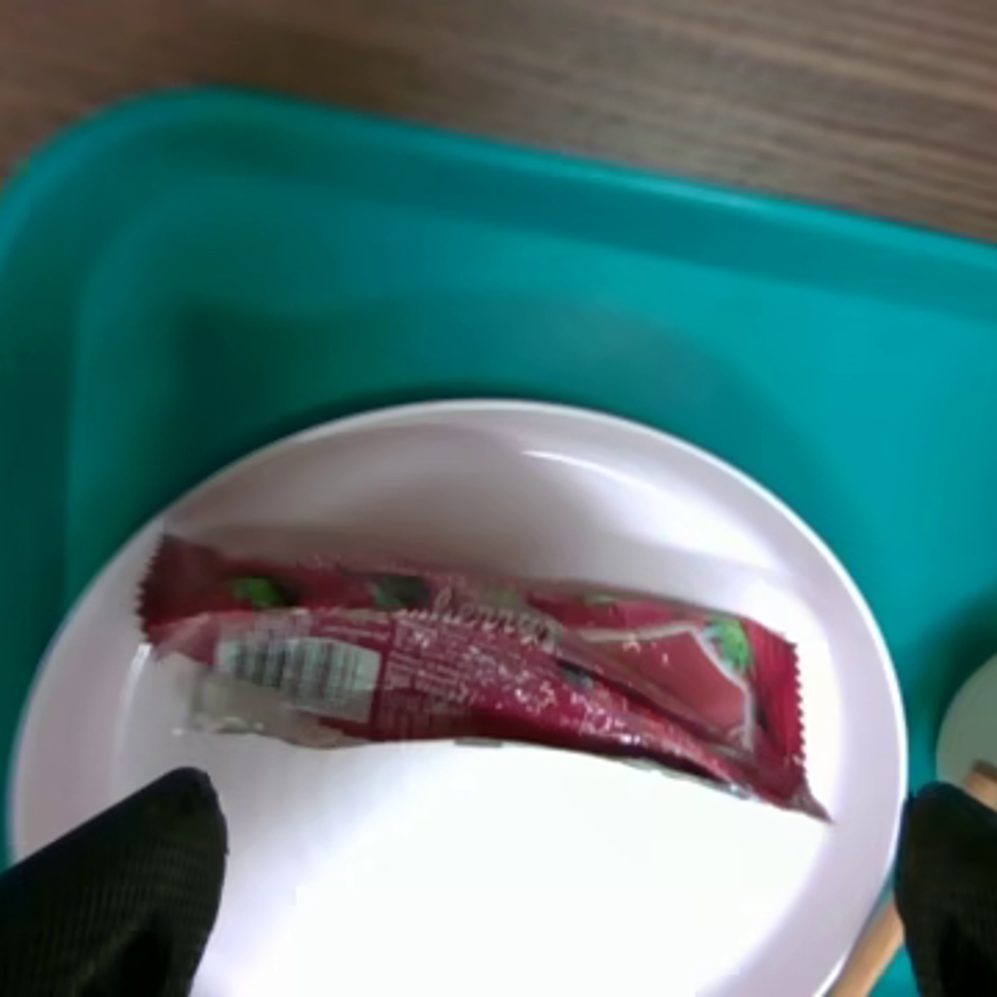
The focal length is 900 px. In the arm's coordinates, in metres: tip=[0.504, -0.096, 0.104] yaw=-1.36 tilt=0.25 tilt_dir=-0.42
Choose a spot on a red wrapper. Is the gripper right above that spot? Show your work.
Red wrapper: at (400, 652)
Where the gripper would land: (488, 543)
Error right in the picture ≈ -0.017 m
Error up in the picture ≈ -0.010 m
Picture right, in the arm's axes = (cos(yaw), sin(yaw)) = (cos(-1.36), sin(-1.36)) = (0.209, -0.978)
Picture up, in the arm's axes = (-sin(yaw), cos(yaw)) = (0.978, 0.209)
Move = error right · picture right + error up · picture up = -0.017 · (0.209, -0.978) + (-0.010) · (0.978, 0.209) = (-0.013, 0.015) m
New position = tip + move = (0.504, -0.096) + (-0.013, 0.015) = (0.491, -0.081) m
Length of the move = √((-0.013)² + 0.015²) = 0.01985 m
Lined up (within 0.02 m)? 0.01985 < 0.02, so yes
